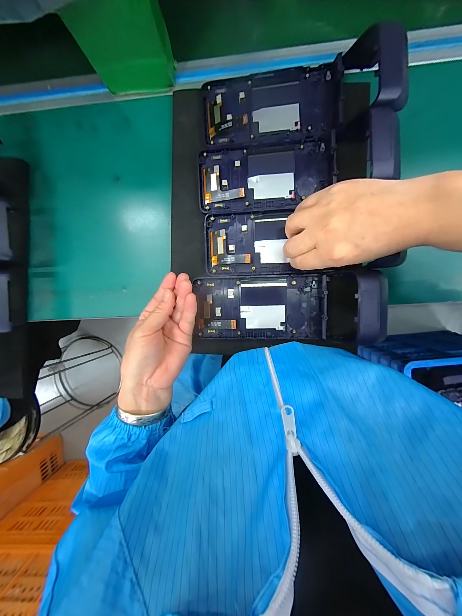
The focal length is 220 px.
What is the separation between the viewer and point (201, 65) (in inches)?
11.78

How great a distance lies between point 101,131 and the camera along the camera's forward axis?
309 millimetres

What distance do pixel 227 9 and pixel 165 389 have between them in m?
0.524

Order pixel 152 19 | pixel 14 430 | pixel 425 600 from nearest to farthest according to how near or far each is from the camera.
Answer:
1. pixel 425 600
2. pixel 152 19
3. pixel 14 430

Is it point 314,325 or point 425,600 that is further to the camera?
point 314,325

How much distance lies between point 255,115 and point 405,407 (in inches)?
13.76

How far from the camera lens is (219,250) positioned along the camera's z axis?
280 millimetres

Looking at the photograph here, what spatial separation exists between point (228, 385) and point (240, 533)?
0.352ft

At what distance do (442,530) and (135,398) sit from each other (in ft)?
0.806

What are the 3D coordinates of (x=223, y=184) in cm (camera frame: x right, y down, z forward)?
(-1.0, -15.6, 27.6)

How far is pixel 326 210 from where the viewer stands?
189 millimetres

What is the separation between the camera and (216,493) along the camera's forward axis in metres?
0.162

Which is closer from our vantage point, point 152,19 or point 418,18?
point 152,19

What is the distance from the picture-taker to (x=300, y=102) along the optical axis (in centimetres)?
26.6

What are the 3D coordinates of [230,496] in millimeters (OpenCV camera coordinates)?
(-1, 137, 159)

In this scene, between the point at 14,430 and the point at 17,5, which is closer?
the point at 17,5

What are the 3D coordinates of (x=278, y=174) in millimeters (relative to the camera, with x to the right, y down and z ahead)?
(59, -167, 273)

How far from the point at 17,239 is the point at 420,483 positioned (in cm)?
49.5

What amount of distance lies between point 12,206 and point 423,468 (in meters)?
0.507

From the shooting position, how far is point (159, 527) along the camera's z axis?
0.159 m

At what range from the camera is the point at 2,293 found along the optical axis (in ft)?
0.916

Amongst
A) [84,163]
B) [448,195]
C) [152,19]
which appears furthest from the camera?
[84,163]

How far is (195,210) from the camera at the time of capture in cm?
28.6
